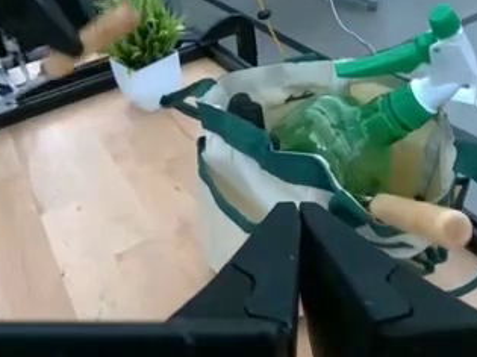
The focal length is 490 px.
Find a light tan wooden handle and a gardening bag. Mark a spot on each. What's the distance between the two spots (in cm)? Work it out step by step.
Light tan wooden handle: at (397, 207), depth: about 28.1 cm
Gardening bag: at (255, 174), depth: about 32.7 cm
Gap across the image: about 8.3 cm
Depth gap = 32.7 - 28.1 = 4.6 cm
Total distance = sqrt(gap across the image^2 + depth gap^2) = sqrt(8.3^2 + 4.6^2) = 9.5 cm
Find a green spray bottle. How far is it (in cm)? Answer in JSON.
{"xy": [336, 127], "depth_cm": 33.9}
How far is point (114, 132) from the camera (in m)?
0.614
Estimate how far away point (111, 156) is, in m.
0.572
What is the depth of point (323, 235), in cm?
8.6
